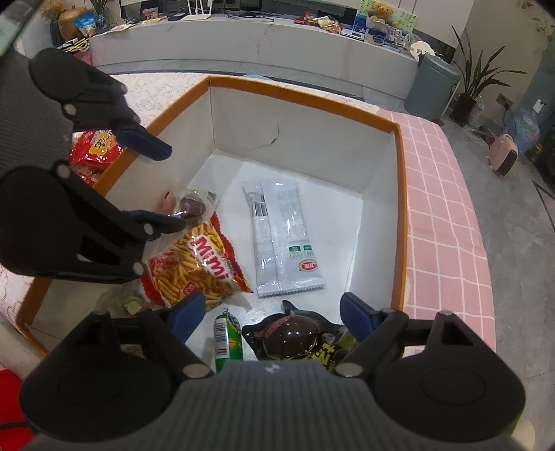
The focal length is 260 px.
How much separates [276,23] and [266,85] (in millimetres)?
1453

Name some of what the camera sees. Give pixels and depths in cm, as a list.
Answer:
- box (400, 194): 17.7 cm

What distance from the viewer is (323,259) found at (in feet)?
0.86

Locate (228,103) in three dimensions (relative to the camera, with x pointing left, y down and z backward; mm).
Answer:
(50, -147, -265)

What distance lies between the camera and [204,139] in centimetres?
29.6

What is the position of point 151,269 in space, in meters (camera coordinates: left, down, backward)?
(0.104, 0.030, -0.202)

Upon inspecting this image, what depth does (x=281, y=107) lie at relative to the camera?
25.1cm

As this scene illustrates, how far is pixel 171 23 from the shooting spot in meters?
1.19

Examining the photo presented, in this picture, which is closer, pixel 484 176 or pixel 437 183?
pixel 437 183

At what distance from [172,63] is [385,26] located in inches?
56.33

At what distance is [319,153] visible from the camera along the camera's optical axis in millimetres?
286

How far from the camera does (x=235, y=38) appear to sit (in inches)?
50.38

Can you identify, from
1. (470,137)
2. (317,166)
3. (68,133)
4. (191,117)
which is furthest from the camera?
(470,137)

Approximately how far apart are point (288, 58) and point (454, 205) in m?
1.47

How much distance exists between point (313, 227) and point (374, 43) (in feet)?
5.02

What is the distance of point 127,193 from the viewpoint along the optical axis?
190 mm

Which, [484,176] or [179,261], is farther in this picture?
[484,176]

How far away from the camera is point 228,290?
0.21 m
